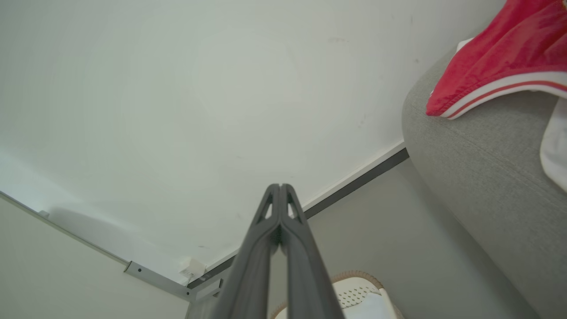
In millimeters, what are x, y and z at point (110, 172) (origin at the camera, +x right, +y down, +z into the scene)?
(-609, -17, 752)

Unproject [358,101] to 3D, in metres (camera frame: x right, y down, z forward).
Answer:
(0.213, -0.212, 0.600)

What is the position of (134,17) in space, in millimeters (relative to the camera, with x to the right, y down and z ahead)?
(-353, -383, 497)

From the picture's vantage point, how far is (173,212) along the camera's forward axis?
0.849m

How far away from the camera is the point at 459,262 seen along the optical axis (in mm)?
431

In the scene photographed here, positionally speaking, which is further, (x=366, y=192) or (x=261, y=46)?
(x=366, y=192)

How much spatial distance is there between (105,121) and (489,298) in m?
1.033

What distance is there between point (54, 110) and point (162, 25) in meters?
0.454

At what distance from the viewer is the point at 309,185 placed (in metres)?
0.768

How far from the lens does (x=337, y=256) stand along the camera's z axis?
0.660 metres

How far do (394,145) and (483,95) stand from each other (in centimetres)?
48.8

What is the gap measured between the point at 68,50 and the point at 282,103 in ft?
1.905

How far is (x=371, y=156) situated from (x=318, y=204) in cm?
25.4

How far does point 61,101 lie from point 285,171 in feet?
2.327

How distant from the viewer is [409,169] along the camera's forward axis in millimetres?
669

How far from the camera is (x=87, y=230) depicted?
925 millimetres

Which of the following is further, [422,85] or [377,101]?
[377,101]

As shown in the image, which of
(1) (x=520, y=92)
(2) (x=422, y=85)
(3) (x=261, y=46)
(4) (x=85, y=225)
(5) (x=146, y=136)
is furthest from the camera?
(4) (x=85, y=225)

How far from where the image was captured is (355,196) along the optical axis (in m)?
0.765

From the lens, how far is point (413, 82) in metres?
0.569

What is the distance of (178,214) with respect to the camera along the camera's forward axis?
857mm

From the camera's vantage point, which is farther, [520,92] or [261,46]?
[261,46]

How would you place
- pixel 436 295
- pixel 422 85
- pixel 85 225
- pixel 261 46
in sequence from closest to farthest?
pixel 422 85 < pixel 436 295 < pixel 261 46 < pixel 85 225
